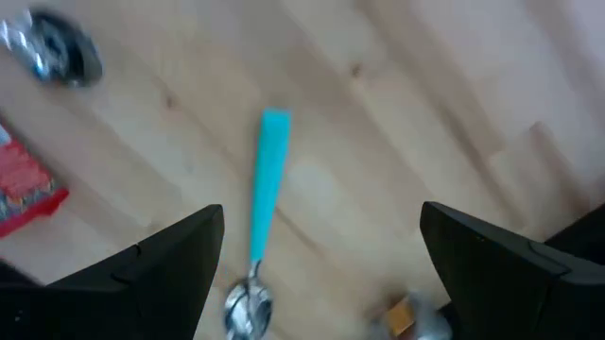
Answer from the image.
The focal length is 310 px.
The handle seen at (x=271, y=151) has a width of 1.7 cm.
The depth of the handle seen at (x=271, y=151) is 19.9 cm.
